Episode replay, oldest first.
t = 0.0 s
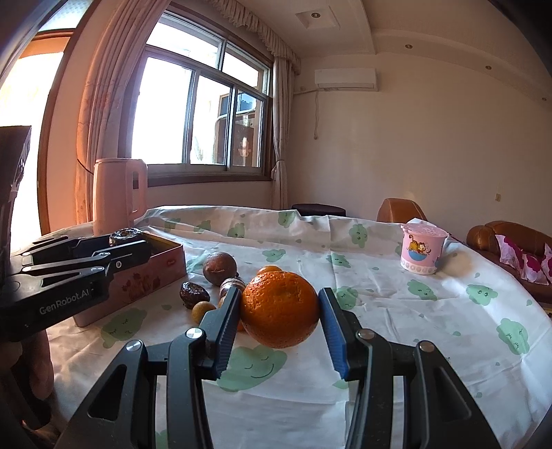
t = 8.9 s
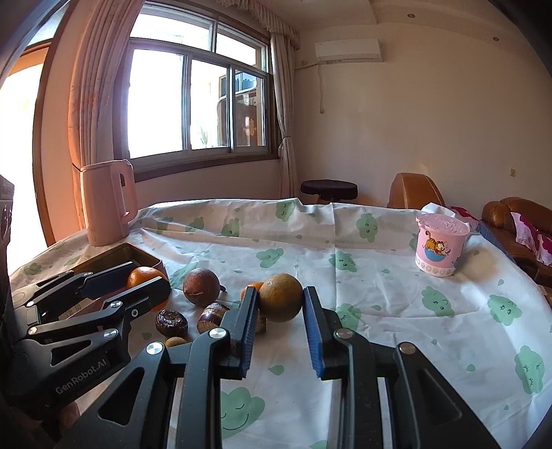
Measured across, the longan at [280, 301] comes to 1 inch.
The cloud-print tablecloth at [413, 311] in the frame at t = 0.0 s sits 9 inches from the camera.
